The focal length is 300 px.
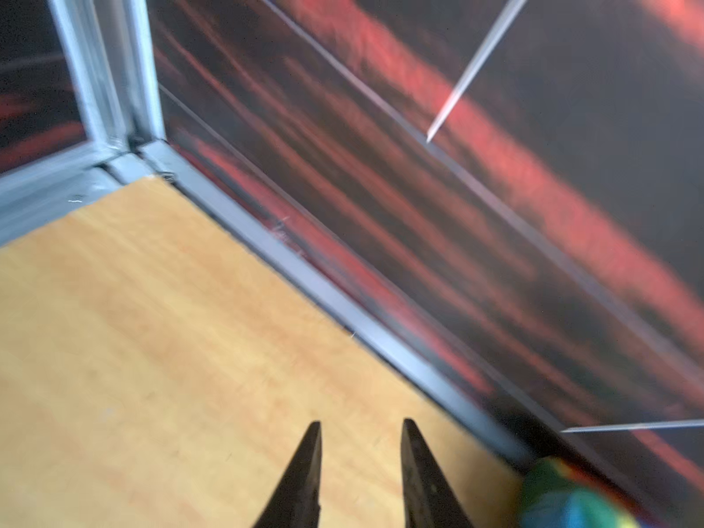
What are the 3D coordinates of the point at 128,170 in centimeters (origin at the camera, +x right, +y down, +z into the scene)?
(-19.6, -7.7, 25.9)

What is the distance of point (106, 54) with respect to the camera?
0.21 metres

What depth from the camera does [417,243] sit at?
0.684 ft

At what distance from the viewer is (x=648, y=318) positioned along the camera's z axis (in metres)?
0.15

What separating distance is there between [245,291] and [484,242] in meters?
0.19

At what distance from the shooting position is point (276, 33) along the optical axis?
0.558ft

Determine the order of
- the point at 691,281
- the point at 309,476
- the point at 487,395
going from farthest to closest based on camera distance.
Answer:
1. the point at 487,395
2. the point at 691,281
3. the point at 309,476

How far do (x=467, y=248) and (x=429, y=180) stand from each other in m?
0.05

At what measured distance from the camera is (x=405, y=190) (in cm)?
18.9

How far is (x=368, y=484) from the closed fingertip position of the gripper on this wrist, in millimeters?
153

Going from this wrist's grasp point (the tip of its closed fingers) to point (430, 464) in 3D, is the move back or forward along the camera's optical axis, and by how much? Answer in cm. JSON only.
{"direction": "back", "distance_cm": 2.3}

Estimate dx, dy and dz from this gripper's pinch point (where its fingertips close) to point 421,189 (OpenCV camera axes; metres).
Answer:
(0.043, -0.093, 0.086)

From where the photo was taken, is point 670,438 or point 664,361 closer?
point 664,361

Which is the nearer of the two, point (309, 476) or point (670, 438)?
point (309, 476)

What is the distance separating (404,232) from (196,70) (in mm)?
184

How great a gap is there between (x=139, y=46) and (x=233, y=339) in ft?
0.69

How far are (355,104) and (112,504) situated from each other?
0.25 metres

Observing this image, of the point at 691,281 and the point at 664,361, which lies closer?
the point at 691,281

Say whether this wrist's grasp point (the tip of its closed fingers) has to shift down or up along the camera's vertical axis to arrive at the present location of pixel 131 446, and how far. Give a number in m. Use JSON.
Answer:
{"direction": "down", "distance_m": 0.050}

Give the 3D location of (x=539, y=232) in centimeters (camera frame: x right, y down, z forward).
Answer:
(9.9, -1.5, 15.6)

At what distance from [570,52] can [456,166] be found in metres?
0.06

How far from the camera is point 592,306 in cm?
16.4

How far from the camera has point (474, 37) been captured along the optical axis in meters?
0.12

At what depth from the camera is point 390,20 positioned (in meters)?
0.13

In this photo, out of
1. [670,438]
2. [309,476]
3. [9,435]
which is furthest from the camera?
[670,438]

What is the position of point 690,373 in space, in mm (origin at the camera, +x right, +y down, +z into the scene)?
(182, 55, 158)

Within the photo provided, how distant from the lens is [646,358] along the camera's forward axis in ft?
0.54
